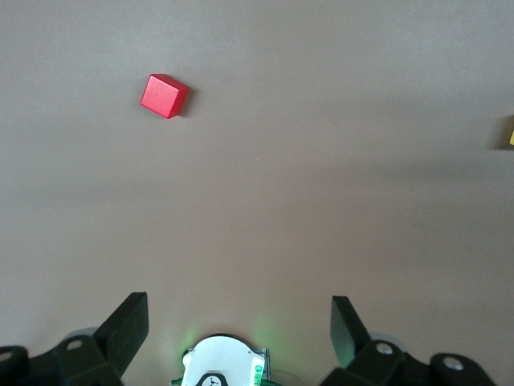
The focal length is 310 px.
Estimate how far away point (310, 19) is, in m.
0.456
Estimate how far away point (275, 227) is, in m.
0.584
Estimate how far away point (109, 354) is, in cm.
11.5
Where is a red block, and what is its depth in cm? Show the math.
Position in the image: (165, 94)
Edge pixels: (156, 113), (171, 78)
Size in pixels = sqrt((171 - 156)^2 + (113 - 78)^2) = 38 px
Actual size: about 5.8 cm
Distance from the camera = focal length * actual size / size in pixels = 310 * 5.8 / 38 = 47.3 cm
